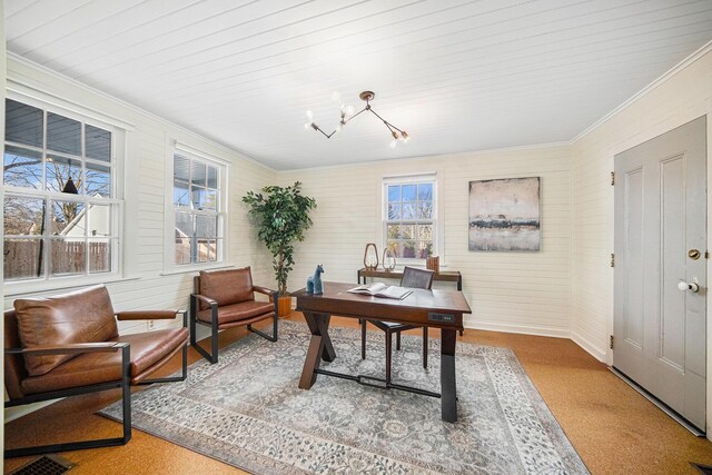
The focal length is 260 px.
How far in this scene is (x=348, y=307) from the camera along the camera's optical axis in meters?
2.07

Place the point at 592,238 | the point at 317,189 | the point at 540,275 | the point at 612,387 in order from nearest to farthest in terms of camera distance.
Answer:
1. the point at 612,387
2. the point at 592,238
3. the point at 540,275
4. the point at 317,189

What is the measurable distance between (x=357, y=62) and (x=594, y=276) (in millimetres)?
3306

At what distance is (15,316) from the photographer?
1702 mm

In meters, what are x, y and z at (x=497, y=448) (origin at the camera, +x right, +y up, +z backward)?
(0.87, -1.30, -1.61)

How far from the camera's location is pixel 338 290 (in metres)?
2.41

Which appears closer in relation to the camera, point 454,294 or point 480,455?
point 480,455

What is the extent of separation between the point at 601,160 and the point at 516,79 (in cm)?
158

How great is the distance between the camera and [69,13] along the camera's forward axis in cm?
155

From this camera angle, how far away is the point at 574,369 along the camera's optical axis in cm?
256

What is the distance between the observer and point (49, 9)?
1.52 meters

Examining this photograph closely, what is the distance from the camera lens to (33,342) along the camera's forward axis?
167 cm

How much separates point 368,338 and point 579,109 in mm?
3338

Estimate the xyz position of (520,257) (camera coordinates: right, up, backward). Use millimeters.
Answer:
(2255, -275, -3598)

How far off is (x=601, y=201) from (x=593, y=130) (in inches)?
32.8

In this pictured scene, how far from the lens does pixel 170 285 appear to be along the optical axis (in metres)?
2.97

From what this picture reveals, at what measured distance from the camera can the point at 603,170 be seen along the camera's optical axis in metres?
2.77

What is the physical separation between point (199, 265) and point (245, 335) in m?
1.09

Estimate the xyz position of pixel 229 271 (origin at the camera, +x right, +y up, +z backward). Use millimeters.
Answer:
(-1654, -452, -3430)

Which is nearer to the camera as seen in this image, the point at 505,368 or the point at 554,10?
the point at 554,10

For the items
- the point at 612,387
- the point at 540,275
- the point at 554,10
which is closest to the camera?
the point at 554,10

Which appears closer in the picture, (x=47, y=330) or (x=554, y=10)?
(x=554, y=10)

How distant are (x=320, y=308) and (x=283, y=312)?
2.28m
